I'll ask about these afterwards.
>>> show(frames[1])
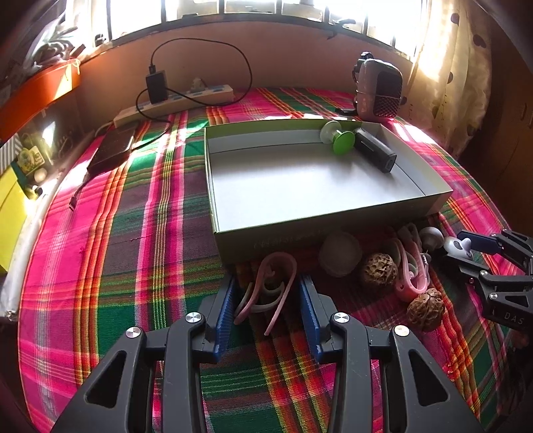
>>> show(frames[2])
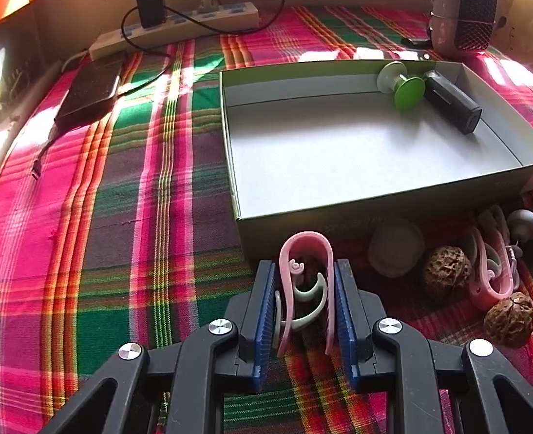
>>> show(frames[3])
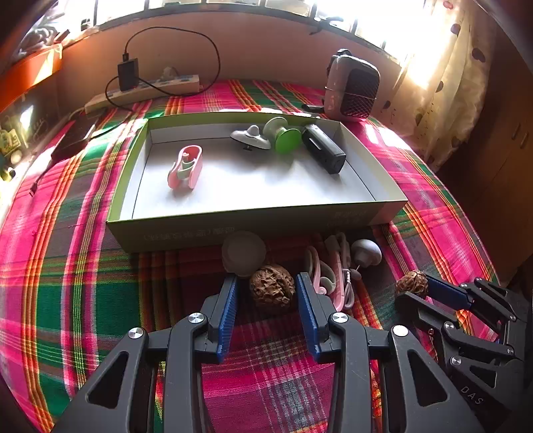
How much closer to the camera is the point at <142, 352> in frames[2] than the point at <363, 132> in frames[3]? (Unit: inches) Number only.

10

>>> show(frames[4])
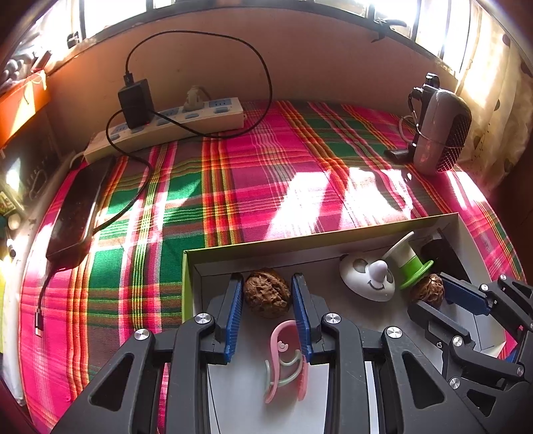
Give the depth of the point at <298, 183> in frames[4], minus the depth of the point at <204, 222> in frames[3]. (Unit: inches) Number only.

3

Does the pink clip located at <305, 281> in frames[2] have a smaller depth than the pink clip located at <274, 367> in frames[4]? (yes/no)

No

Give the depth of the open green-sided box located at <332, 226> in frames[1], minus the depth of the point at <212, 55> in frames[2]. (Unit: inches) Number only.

-7

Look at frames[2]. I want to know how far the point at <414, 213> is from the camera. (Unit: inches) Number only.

6

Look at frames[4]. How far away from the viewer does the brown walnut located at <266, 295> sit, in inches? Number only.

4

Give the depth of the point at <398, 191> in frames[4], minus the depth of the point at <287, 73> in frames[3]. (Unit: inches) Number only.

-10

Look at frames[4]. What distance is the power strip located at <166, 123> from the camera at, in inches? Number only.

9

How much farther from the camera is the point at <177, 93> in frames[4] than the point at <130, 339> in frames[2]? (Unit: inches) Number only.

6

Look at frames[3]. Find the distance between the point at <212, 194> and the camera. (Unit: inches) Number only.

7

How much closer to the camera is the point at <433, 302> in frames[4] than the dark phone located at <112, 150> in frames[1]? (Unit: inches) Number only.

5

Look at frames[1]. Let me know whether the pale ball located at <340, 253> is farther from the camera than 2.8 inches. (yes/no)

Yes

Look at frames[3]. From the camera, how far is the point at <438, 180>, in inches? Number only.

12

